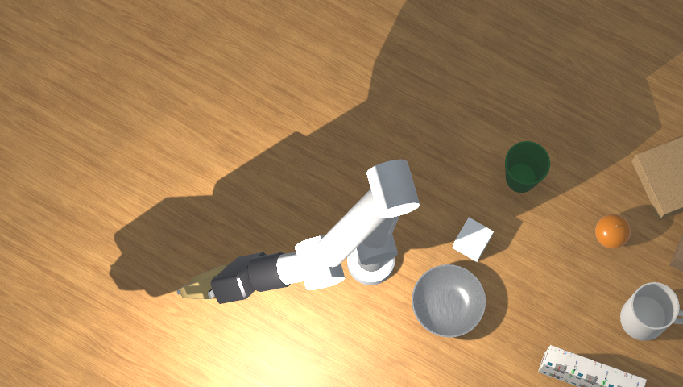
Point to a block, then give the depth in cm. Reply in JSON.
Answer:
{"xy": [473, 239], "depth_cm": 306.7}

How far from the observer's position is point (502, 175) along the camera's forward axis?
3.16 metres

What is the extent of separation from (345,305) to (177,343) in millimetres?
322

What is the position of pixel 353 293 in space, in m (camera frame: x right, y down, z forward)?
(0.022, 0.190, 3.091)

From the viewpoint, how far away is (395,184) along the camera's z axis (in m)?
2.60

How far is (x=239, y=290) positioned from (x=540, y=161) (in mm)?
672

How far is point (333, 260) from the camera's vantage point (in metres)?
2.73

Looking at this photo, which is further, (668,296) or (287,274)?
(668,296)

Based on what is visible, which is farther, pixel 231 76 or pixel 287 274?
pixel 231 76

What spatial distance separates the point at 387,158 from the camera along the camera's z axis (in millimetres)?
3164

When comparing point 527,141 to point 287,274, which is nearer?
point 287,274

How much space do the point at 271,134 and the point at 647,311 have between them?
0.79 metres

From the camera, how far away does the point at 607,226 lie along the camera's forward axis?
121.00 inches

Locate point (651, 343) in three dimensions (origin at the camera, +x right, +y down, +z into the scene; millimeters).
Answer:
(584, 281, 3074)

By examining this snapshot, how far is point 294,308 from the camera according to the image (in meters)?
3.08

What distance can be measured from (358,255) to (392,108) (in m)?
0.39

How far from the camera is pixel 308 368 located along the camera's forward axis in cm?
305.2

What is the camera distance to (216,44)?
126.83 inches
